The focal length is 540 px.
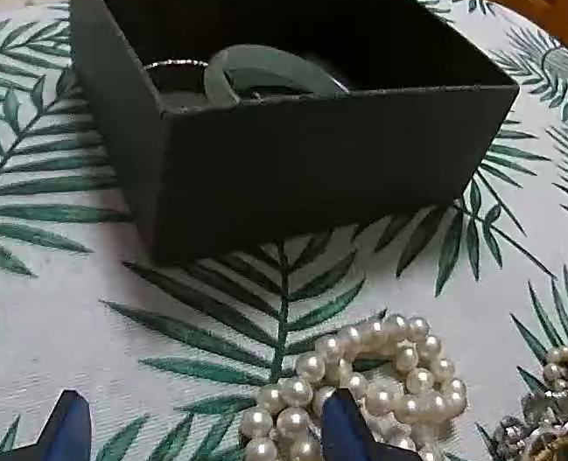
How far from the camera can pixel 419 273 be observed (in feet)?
0.589

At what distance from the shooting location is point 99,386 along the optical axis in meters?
0.126

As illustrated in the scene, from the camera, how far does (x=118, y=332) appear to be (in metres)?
0.138

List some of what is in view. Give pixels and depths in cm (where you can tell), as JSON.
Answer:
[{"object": "black open box", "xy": [295, 128], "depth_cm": 13.6}, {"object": "pearl strand", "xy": [365, 399]}, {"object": "green jade bangle", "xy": [268, 69]}]

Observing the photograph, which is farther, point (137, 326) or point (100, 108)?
point (100, 108)

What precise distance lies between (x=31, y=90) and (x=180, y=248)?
0.112 m

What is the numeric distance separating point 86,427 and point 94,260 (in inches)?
2.33

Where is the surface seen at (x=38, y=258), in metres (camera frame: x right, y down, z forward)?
(-0.073, 0.008, 0.149)

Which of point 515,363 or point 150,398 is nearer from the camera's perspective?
point 150,398

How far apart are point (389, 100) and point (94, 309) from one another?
0.329 feet

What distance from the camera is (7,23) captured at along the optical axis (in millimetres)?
233

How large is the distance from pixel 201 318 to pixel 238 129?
5.5 cm

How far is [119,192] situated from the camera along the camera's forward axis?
174 millimetres

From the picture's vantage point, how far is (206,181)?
0.446 feet

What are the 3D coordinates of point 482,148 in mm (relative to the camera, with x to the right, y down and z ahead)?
(74, -31, 188)

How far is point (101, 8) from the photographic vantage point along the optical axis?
14.7 cm

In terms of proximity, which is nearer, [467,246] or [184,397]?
[184,397]

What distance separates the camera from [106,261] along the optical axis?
0.503ft
